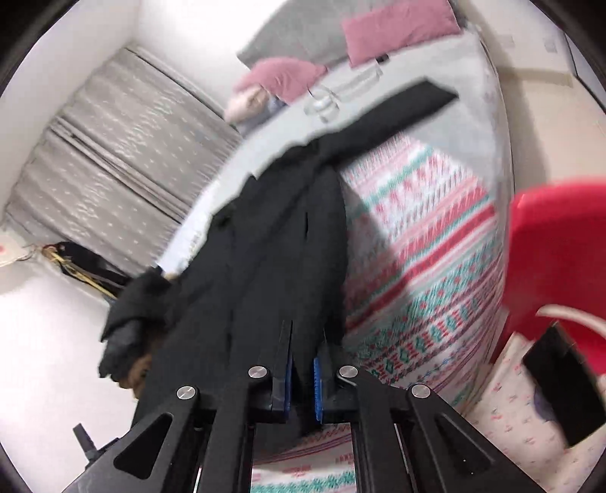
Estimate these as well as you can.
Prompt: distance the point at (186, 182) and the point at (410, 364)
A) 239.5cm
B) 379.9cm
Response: A

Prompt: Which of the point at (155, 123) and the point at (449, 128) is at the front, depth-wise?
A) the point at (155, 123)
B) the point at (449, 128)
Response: B

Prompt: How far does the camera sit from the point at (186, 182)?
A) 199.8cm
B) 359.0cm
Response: A

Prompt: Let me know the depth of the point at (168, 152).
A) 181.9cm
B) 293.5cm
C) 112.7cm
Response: A

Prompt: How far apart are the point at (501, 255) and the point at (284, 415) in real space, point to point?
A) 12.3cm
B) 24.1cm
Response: B

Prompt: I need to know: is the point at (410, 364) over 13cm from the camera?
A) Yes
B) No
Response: A

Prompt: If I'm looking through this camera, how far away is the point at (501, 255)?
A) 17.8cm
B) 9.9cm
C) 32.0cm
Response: A

